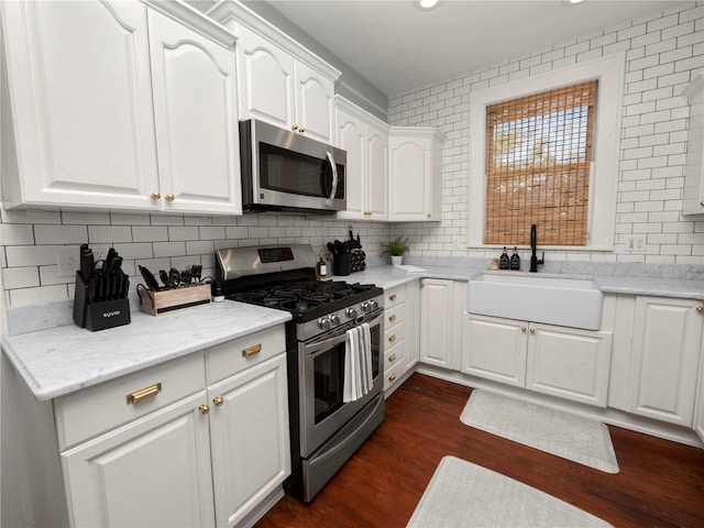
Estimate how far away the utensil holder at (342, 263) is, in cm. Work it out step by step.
Edges: (341, 253), (341, 276)
Actual size ≈ 19.5 cm
Apparent size = 276 - 253 = 23 px
Focal length ≈ 310 px
Depth = focal length × actual size / apparent size = 310 × 19.5 / 23 = 262.8 cm
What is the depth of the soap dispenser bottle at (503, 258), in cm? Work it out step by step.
Edges: (505, 246), (503, 269)
Actual size ≈ 21.2 cm
Apparent size = √((505 - 503)² + (269 - 246)²) = 23 px
Depth = focal length × actual size / apparent size = 310 × 21.2 / 23 = 285.7 cm
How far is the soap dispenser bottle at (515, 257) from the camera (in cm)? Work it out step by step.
Edges: (515, 247), (515, 270)
Actual size ≈ 21.1 cm
Apparent size = 270 - 247 = 23 px
Depth = focal length × actual size / apparent size = 310 × 21.1 / 23 = 284.4 cm
